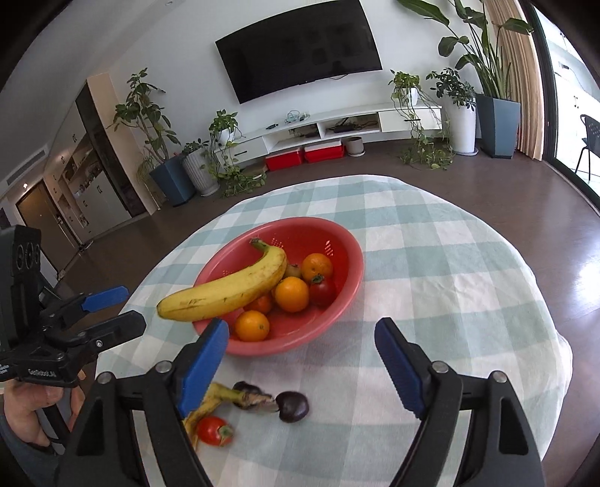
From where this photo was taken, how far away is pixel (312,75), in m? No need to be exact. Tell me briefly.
About 1.50m.

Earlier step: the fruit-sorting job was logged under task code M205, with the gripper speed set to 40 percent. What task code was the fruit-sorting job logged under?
The job was logged under task code M205.

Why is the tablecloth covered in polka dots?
It isn't; it's checked.

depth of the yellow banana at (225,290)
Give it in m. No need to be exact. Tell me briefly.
0.21m from the camera.

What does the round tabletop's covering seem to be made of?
Fabric

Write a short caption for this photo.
A two-fingered gripper reaches over a table with a bowl of fruit in a living room full of plants.

